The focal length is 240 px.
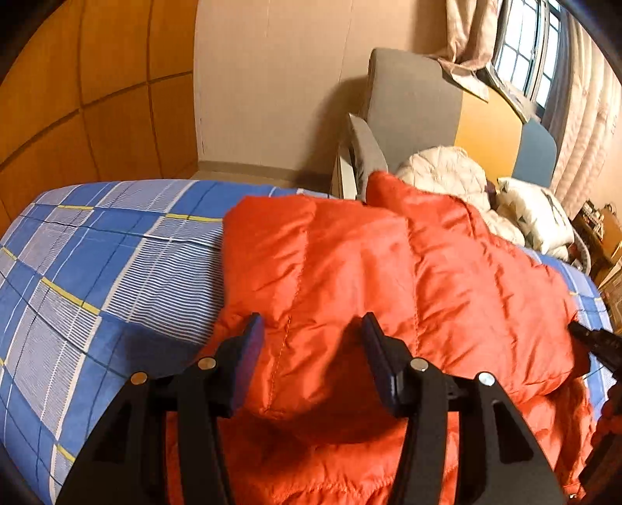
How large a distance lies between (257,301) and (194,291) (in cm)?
10.9

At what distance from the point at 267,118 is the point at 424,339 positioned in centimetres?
136.1

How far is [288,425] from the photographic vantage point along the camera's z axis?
103mm

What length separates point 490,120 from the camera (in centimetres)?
69.3

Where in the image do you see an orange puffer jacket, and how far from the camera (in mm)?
(388, 280), 140 mm

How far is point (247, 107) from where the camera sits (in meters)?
1.111

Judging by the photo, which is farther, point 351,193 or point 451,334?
point 351,193

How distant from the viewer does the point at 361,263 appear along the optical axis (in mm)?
146

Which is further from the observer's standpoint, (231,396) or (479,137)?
(479,137)

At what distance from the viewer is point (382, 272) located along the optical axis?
0.469 feet

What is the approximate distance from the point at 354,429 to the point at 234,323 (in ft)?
0.293

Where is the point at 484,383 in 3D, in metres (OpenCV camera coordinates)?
(0.058, 0.042, 0.057)

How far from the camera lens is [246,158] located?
135.2 cm

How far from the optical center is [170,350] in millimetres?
168

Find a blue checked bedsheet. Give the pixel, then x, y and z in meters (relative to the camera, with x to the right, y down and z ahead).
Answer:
[116, 263], at (-0.232, 0.004, 0.217)

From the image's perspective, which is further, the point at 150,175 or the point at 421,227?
the point at 150,175

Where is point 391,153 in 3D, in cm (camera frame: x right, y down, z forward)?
(31.7, -42.2, 84.8)

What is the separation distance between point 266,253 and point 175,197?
24.6 centimetres

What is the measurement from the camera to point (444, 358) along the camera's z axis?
0.110 meters
